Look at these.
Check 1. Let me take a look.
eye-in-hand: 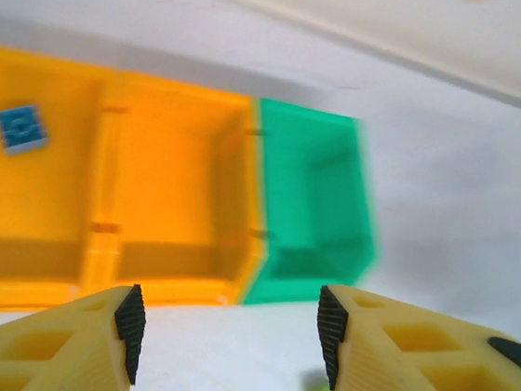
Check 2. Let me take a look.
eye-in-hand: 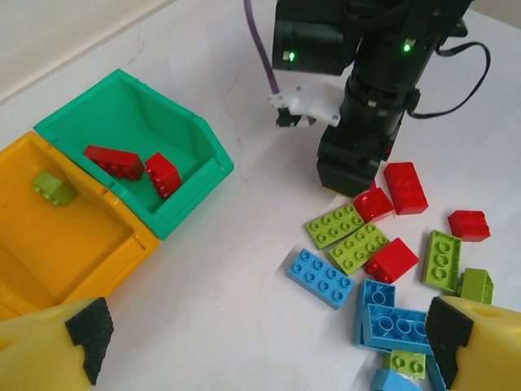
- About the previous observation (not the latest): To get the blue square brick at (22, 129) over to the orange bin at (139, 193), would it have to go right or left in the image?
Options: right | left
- right
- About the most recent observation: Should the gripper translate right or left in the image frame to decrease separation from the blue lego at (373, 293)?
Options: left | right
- right
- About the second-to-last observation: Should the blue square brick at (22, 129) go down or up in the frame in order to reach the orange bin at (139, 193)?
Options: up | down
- down
